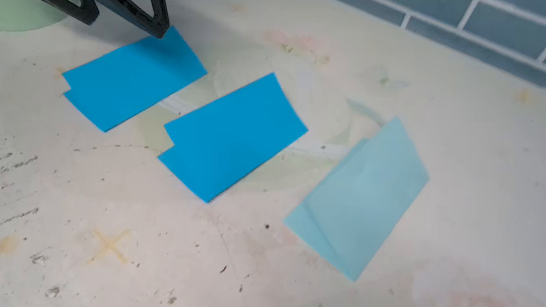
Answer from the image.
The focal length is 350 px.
the bright blue paper seen at 120,84 longest visible dimension: 12.4cm
camera range to the bright blue paper seen at 120,84: 31.8cm
camera-to-yellow cross distance: 23.1cm
estimated width of the bright blue paper seen at 120,84: 6.4cm
